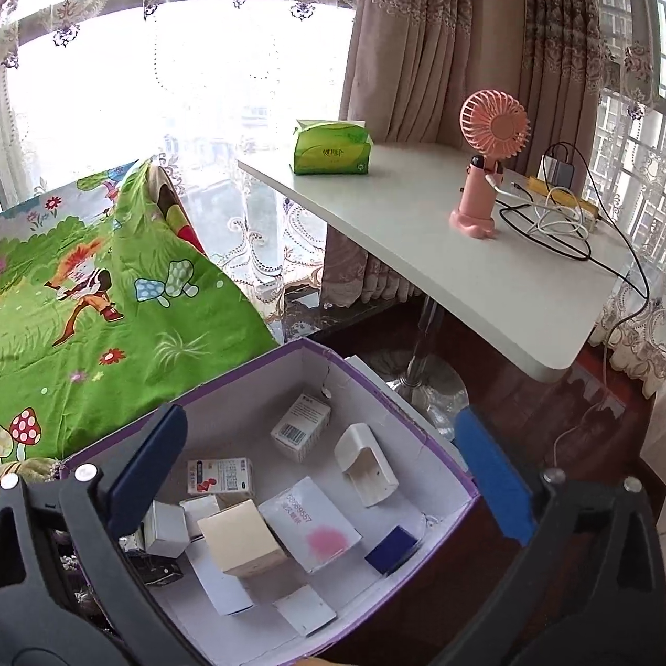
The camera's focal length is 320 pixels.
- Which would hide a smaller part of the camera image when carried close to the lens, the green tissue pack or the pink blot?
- the pink blot
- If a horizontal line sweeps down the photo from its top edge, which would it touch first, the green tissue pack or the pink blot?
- the green tissue pack
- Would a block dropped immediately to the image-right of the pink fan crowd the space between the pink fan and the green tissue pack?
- no
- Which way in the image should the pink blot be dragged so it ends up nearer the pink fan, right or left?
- right
